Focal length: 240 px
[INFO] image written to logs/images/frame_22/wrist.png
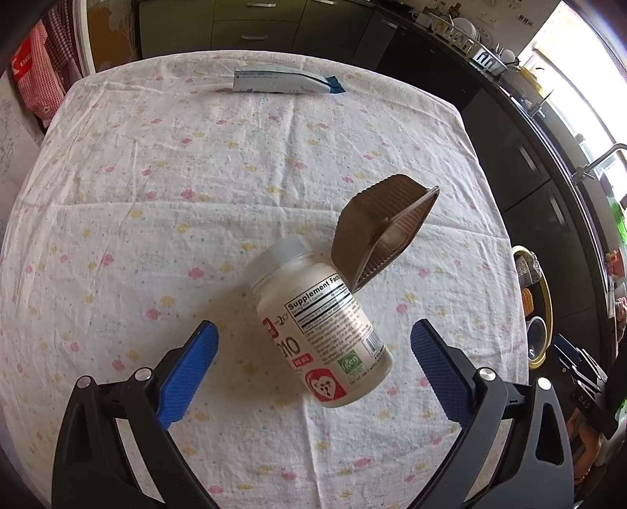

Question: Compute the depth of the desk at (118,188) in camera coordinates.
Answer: 13.7 cm

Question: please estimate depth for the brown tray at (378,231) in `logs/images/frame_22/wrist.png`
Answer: 10.9 cm

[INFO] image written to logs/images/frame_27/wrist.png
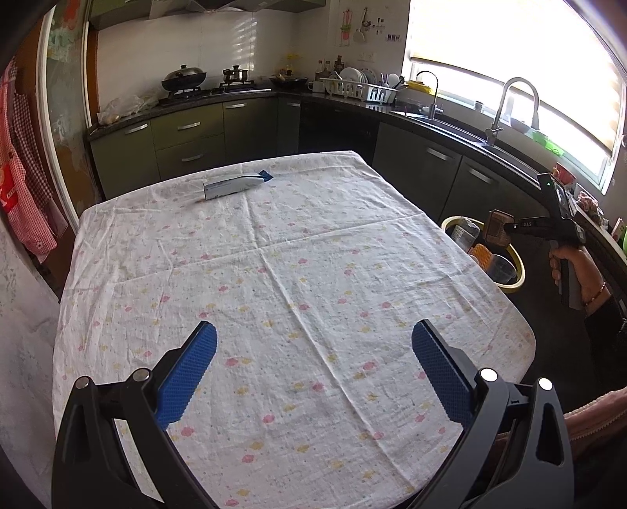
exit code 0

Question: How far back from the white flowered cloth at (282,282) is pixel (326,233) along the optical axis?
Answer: 6.8 cm

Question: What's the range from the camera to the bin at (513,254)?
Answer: 41.9 cm

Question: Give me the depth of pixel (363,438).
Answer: 14.8 cm

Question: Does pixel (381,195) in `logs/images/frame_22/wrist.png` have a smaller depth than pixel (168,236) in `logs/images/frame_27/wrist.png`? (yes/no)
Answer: yes

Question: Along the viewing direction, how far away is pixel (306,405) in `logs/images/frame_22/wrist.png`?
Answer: 12.4 cm

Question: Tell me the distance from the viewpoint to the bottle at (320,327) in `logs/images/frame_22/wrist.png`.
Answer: 10.0 cm

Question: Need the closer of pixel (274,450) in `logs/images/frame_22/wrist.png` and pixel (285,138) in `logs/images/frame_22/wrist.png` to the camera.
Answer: pixel (274,450) in `logs/images/frame_22/wrist.png`

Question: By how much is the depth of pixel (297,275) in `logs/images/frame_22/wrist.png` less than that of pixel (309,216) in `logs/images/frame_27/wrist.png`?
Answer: 24.8 cm

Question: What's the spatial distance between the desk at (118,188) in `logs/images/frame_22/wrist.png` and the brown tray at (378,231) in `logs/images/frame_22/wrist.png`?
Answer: 18.9 cm

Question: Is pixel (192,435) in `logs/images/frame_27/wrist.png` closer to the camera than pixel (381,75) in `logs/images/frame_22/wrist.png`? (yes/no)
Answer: yes

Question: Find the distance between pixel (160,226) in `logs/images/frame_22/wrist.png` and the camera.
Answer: 13.9 cm

